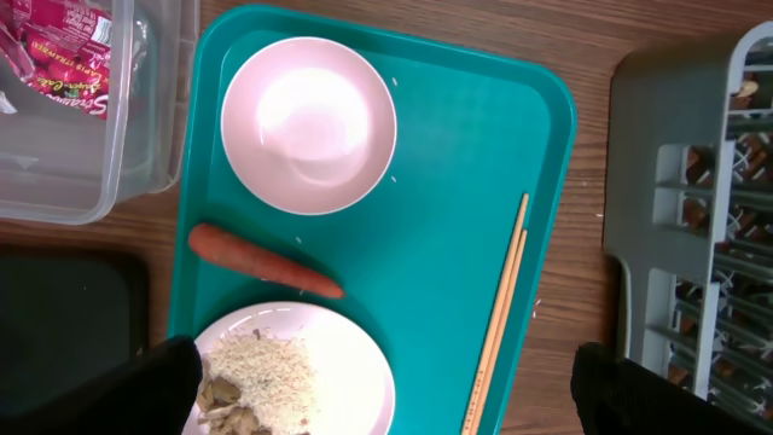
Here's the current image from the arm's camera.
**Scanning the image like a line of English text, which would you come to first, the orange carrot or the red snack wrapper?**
The red snack wrapper

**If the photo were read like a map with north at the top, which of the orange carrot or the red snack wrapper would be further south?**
The orange carrot

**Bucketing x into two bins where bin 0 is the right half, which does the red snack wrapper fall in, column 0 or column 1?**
Column 1

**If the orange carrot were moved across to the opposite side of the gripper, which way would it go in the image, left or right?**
Right

